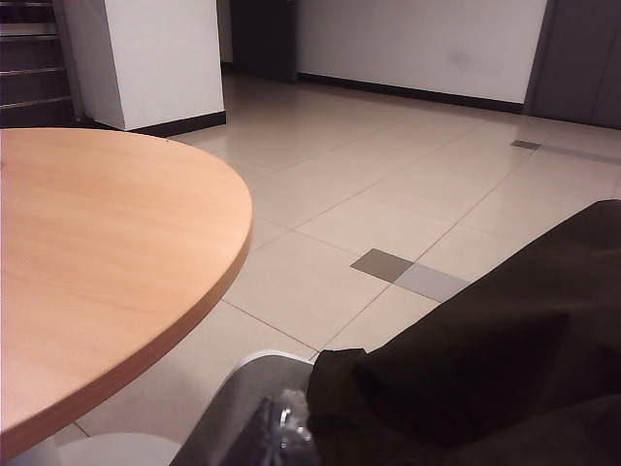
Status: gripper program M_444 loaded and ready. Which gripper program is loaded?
The loaded gripper program is M_444.
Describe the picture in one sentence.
A rounded light-brown table stands on a pale tiled floor, with dark fabric and a grey seat-like surface in the foreground and white walls with dark doors behind.
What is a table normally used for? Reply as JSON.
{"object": "table", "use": "holding items, eating or working at"}
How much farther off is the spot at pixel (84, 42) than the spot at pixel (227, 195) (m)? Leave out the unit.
2.57
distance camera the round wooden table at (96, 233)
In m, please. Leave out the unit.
0.49
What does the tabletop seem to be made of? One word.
Wood
